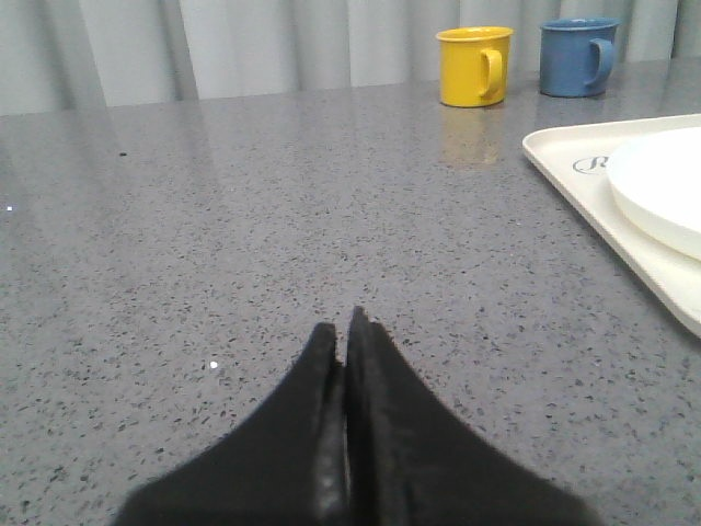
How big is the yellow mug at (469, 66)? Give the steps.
Real span ≈ 6.7 cm
Opposite edges: (440, 68), (506, 65)
Span in pixels = sqrt((506 - 440)^2 + (68 - 65)^2) = 66 px
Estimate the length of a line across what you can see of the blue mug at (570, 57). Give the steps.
Real span ≈ 7.3 cm
Opposite edges: (540, 57), (613, 57)
Span in pixels = 613 - 540 = 73 px
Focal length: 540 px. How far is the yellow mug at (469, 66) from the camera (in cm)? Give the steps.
Depth = focal length * real span / span in pixels = 540 * 6.7 / 66 = 54.8 cm
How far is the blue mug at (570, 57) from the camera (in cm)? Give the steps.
Depth = focal length * real span / span in pixels = 540 * 7.3 / 73 = 54.0 cm
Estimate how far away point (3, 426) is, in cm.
20.3
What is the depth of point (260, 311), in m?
0.256
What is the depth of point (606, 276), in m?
0.259
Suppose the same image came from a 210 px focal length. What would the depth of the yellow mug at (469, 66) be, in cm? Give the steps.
Depth = focal length * real span / span in pixels = 210 * 6.7 / 66 = 21.3 cm
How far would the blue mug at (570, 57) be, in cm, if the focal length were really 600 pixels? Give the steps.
Depth = focal length * real span / span in pixels = 600 * 7.3 / 73 = 60.0 cm
